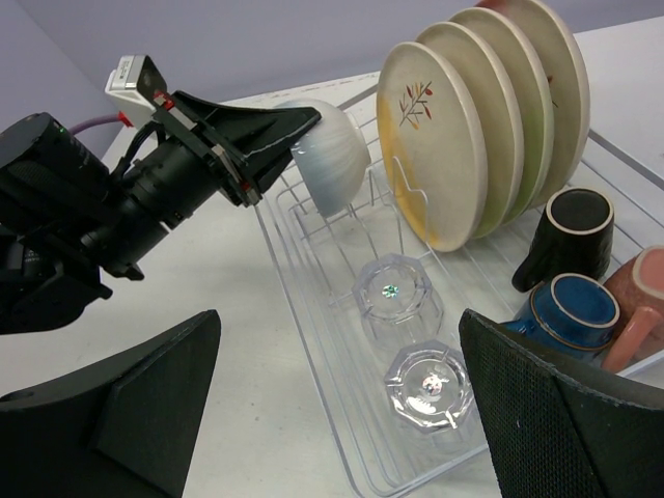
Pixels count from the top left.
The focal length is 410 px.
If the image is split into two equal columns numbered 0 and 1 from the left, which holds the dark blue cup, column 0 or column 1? column 1
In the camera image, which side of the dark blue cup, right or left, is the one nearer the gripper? left
